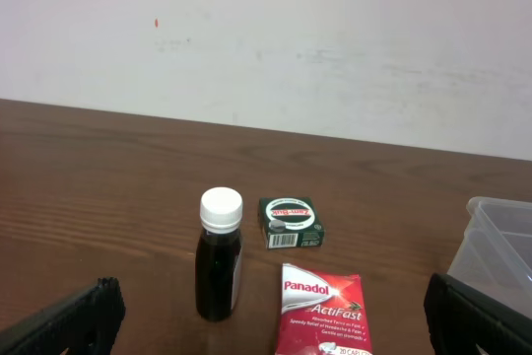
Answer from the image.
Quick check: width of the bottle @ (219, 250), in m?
0.034
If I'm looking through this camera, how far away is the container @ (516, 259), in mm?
227
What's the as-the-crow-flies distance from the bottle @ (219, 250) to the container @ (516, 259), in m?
0.213
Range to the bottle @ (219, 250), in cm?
22.9
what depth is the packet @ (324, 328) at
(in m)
0.234
